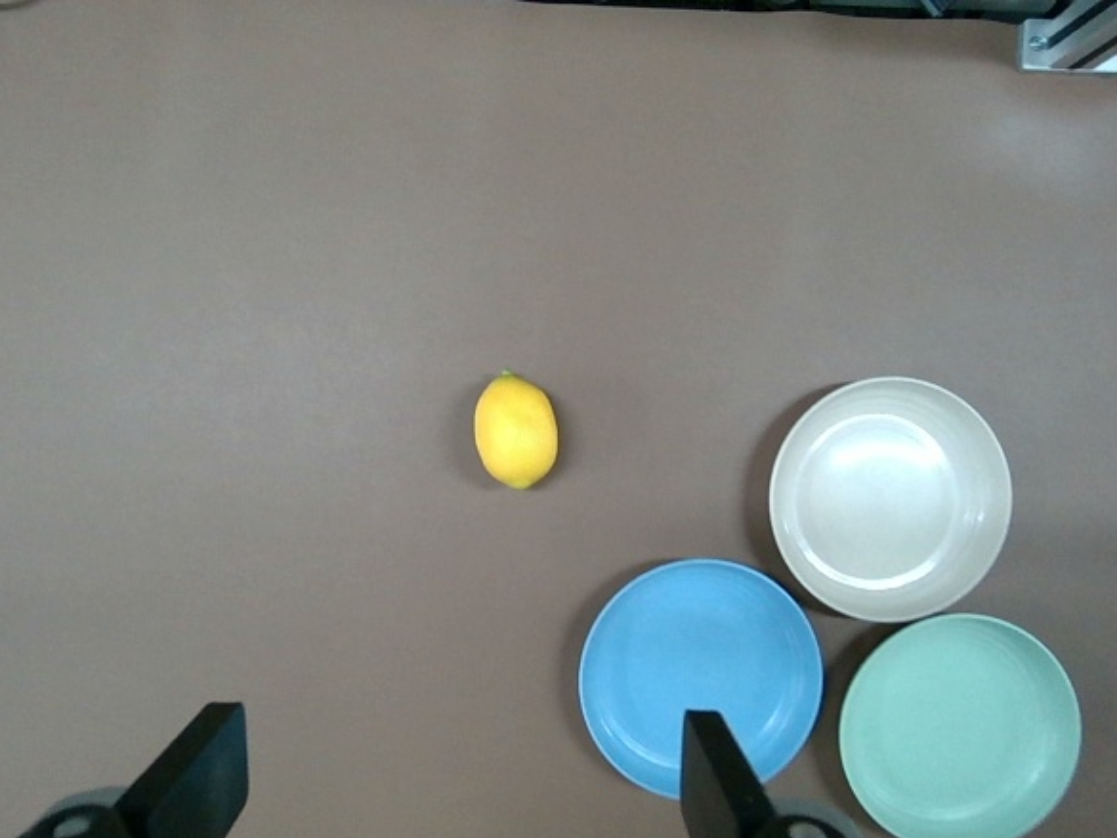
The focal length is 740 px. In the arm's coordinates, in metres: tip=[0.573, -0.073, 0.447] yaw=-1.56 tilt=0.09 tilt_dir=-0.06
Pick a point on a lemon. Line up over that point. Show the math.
Lemon: at (516, 428)
Going straight down, the gripper lands at: (498, 541)
Offset right in the picture ≈ 0.017 m
Offset up in the picture ≈ 0.090 m
Picture right, in the arm's axes = (cos(yaw), sin(yaw)) = (cos(-1.56), sin(-1.56)) = (0.011, -1.000)
Picture up, in the arm's axes = (-sin(yaw), cos(yaw)) = (1.000, 0.011)
Move = offset right · picture right + offset up · picture up = 0.017 · (0.011, -1.000) + 0.090 · (1.000, 0.011) = (0.090, -0.016) m
Goal = tip + move = (0.573, -0.073) + (0.090, -0.016) = (0.663, -0.089) m
Length of the move = √(0.090² + (-0.016)²) = 0.091 m
Already lined up (within 0.02 m)? 0.091 ≥ 0.02, so no
